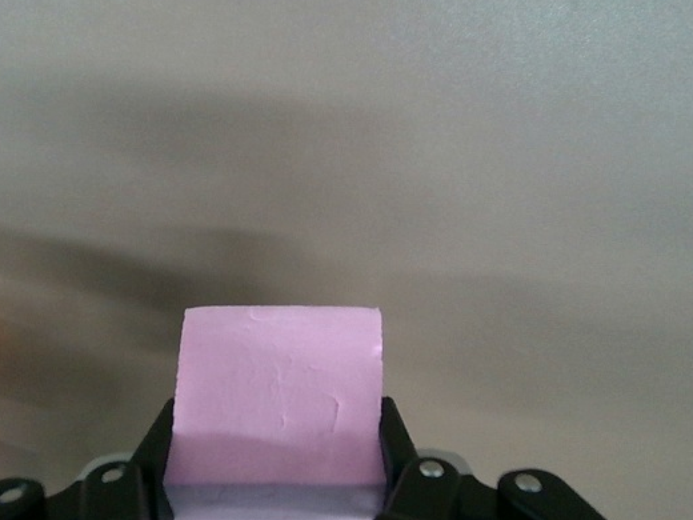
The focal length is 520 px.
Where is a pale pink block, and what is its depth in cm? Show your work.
Position in the image: (279, 402)
Endpoints: (176, 396), (380, 396)
Span in the image = 380 − 176 = 204 px
Actual span ≈ 5.4 cm
Depth = focal length × actual span / span in the image = 520 × 5.4 / 204 = 13.8 cm
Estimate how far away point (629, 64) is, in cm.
23.9
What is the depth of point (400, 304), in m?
0.293
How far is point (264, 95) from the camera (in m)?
0.264
